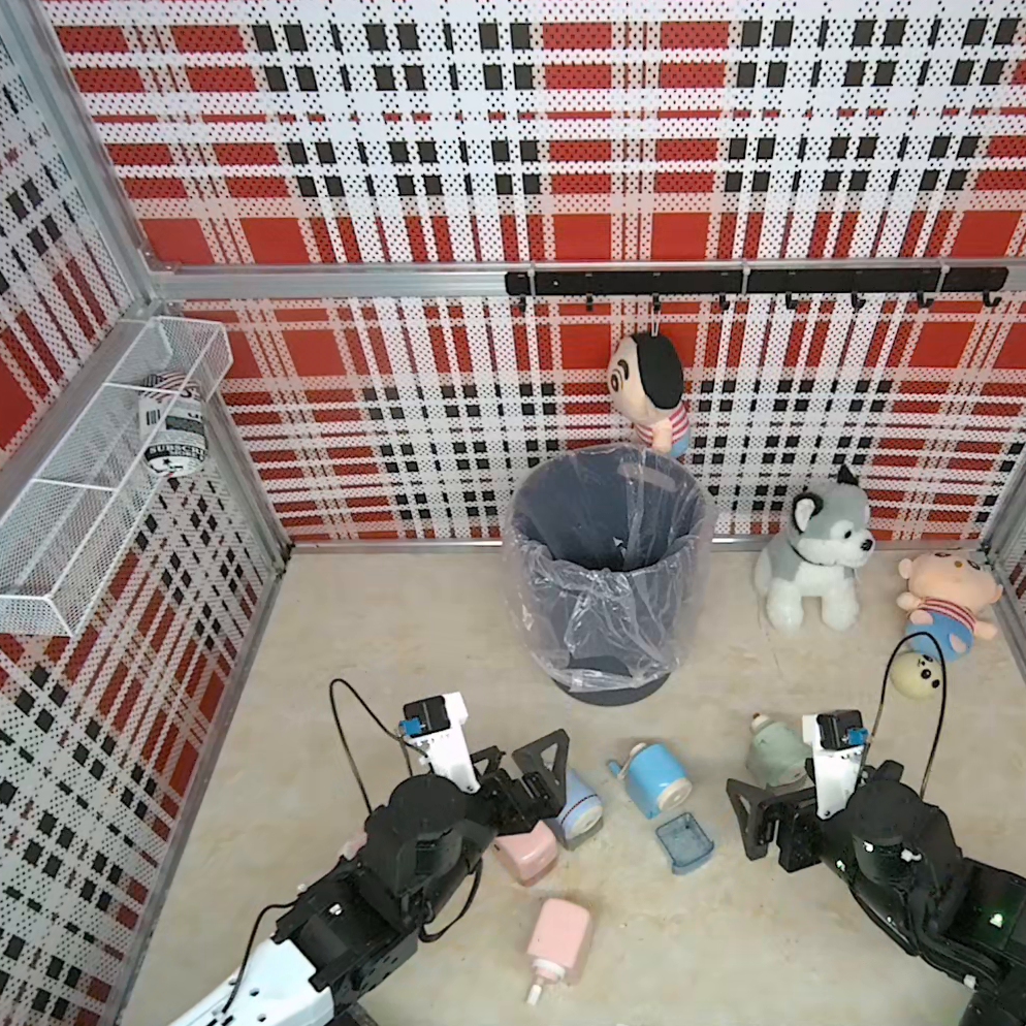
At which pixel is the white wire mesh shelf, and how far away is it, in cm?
(123, 445), 81.6 cm
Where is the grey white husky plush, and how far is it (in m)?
(819, 557), 1.026 m
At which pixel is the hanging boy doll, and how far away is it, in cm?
(659, 413), 94.6 cm
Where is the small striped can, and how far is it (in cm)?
(174, 439), 77.9 cm
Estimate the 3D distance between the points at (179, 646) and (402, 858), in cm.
63.6
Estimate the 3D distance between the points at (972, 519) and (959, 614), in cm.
26.3
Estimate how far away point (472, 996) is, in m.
0.81
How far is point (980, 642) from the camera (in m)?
1.05
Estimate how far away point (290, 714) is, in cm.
104.0
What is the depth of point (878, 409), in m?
1.10
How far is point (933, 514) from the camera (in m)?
1.24
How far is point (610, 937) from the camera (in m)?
0.84
